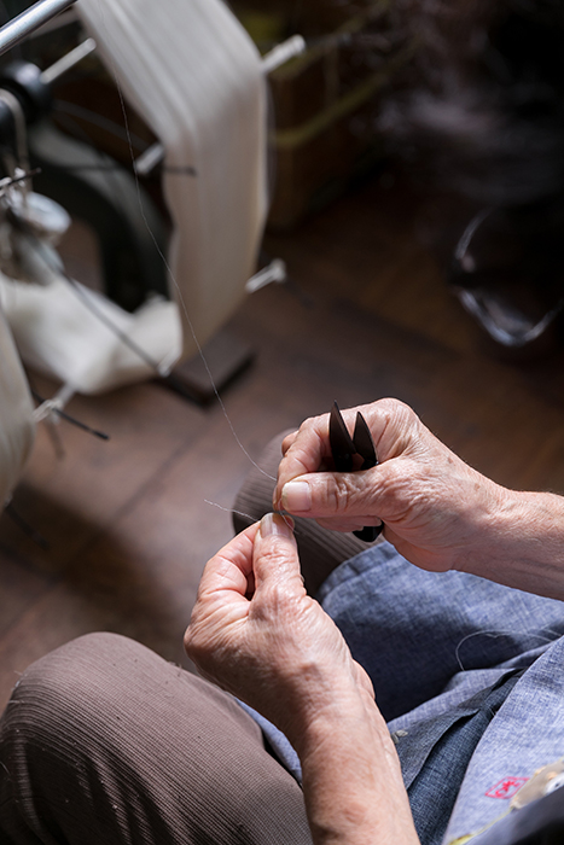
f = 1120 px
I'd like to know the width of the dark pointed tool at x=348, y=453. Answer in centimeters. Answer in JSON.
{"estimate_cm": 2.6}
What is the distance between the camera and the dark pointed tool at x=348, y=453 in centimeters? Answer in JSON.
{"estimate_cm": 69.8}
